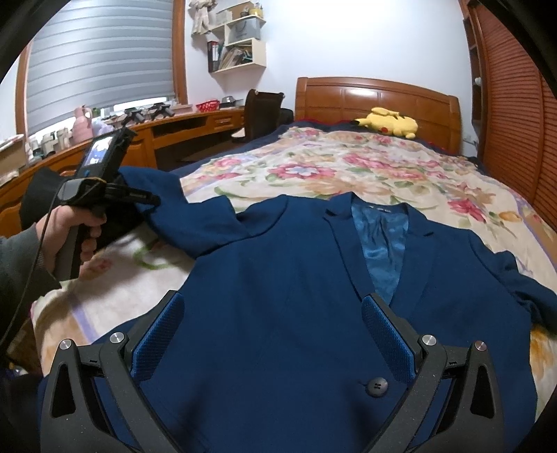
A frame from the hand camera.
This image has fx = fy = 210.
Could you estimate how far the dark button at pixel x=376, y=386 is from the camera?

roughly 12.1 cm

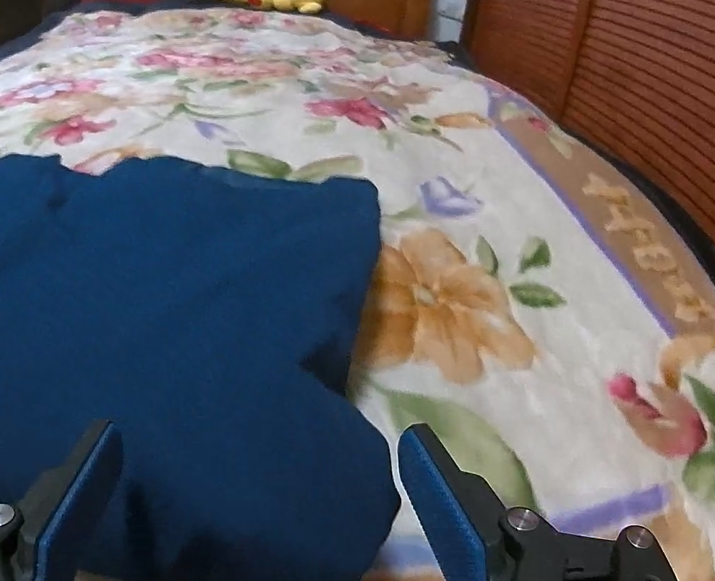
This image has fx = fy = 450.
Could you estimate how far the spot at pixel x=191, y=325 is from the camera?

roughly 18.7 cm

